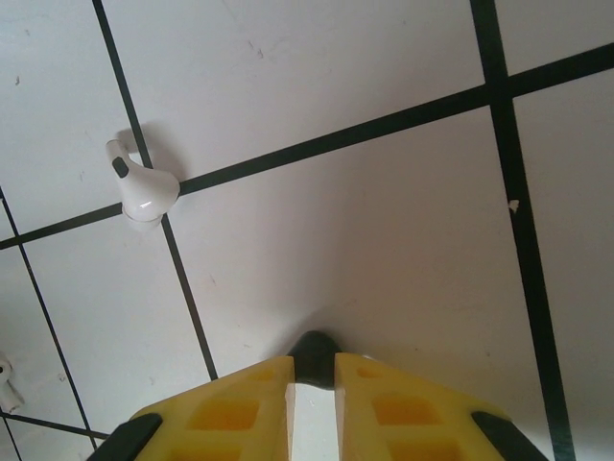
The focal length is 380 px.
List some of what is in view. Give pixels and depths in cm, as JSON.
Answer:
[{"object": "small black earbud", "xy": [314, 349], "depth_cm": 10.1}, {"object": "white earbud", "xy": [142, 187], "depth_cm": 10.5}]

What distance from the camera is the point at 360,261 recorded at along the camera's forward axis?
0.09 meters

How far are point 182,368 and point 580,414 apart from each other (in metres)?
0.12

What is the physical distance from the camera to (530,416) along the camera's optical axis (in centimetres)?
8.3

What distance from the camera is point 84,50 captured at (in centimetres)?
12.1

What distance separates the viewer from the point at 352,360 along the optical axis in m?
0.09

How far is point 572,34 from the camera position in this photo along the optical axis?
0.209 feet

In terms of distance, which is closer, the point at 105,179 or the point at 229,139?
the point at 229,139

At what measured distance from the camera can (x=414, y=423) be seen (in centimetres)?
7.2

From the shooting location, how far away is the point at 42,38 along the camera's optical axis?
0.13 metres

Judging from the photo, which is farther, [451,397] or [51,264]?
[51,264]

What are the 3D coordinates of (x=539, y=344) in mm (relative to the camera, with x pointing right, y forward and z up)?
(48, 78, -23)

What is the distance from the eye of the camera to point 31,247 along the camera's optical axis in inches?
6.64

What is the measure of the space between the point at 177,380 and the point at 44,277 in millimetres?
83

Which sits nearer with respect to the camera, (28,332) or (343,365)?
(343,365)

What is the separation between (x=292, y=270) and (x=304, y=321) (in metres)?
0.01

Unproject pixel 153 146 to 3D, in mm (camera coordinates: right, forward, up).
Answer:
(-48, 117, 27)

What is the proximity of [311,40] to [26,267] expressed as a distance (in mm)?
170
